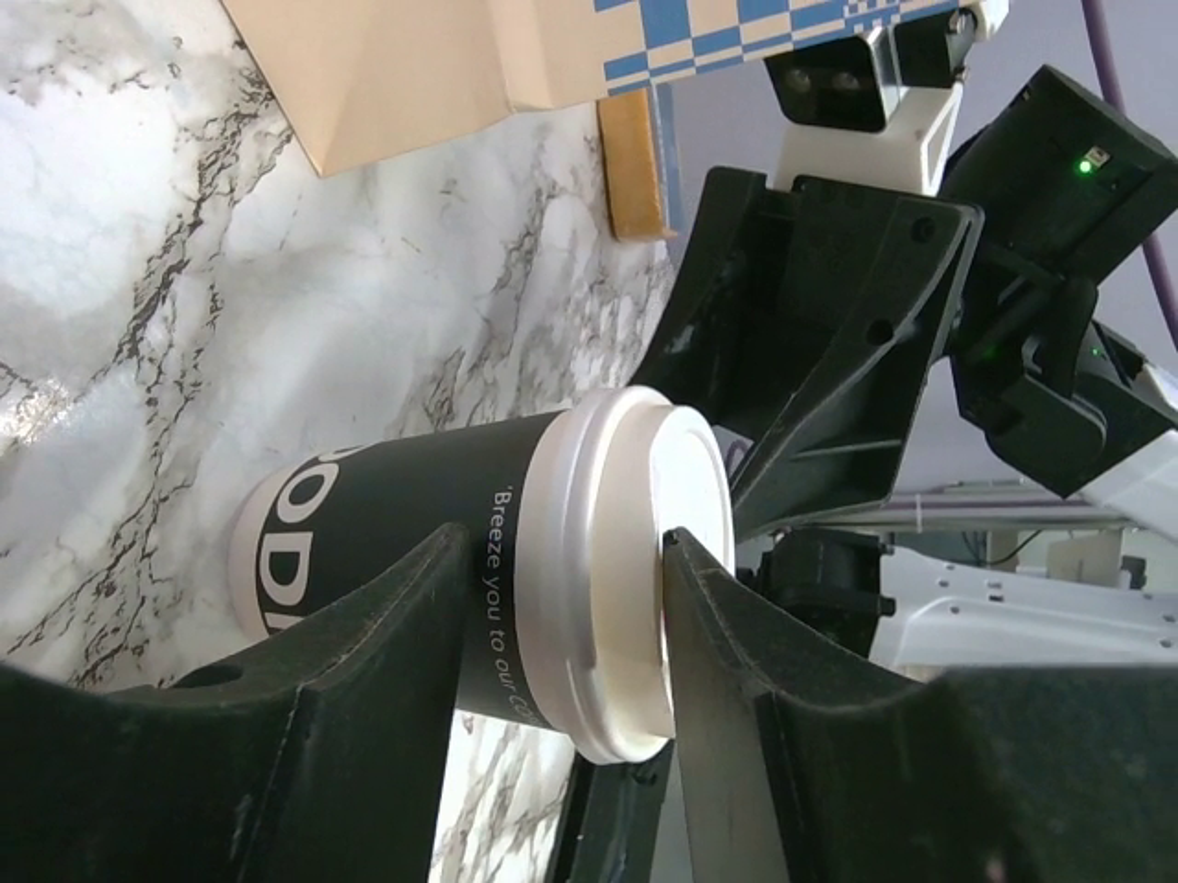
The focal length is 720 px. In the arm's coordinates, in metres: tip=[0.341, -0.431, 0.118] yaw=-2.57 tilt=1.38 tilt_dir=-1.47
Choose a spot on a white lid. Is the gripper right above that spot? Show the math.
White lid: at (628, 468)
Where the gripper would land: (563, 541)
Offset right in the picture ≈ 0.001 m
Offset up in the picture ≈ 0.014 m
Picture right, in the arm's axes = (cos(yaw), sin(yaw)) = (cos(-2.57), sin(-2.57)) = (-0.841, -0.541)
Picture up, in the arm's axes = (-sin(yaw), cos(yaw)) = (0.541, -0.841)
Move = offset right · picture right + offset up · picture up = 0.001 · (-0.841, -0.541) + 0.014 · (0.541, -0.841) = (0.007, -0.012) m
New position = tip + move = (0.341, -0.431) + (0.007, -0.012) = (0.348, -0.443) m
Length of the move = √(0.007² + (-0.012)²) = 0.014 m
Lined up (within 0.02 m)? 0.014 < 0.02, so yes
